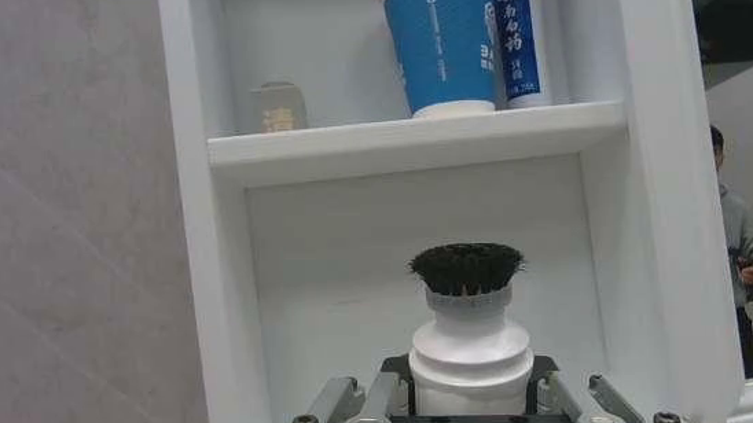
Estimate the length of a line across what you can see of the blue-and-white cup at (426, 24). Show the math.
True size: about 6.9 cm
Edge pixels: (389, 24), (493, 24)
Apparent size = 493 - 389 = 104 px
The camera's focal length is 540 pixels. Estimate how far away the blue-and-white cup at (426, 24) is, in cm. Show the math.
Distance from the camera = focal length * true size / apparent size = 540 * 6.9 / 104 = 35.8 cm
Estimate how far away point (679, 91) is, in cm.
32.6
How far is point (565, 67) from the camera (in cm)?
41.5
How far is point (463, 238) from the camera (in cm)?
42.0
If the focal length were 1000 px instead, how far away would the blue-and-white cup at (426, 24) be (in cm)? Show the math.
Distance from the camera = focal length * true size / apparent size = 1000 * 6.9 / 104 = 66.3 cm
